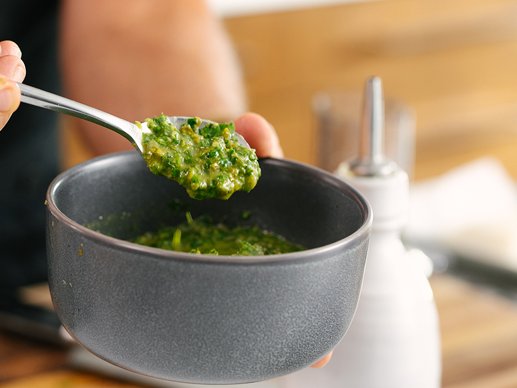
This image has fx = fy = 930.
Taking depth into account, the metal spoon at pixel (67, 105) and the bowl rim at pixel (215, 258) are 4.4 inches apart.
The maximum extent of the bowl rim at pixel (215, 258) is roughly 5.4 inches.
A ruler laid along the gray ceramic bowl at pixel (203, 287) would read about 5.3 inches.
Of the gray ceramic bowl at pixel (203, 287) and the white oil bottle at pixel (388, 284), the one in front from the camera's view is the gray ceramic bowl.
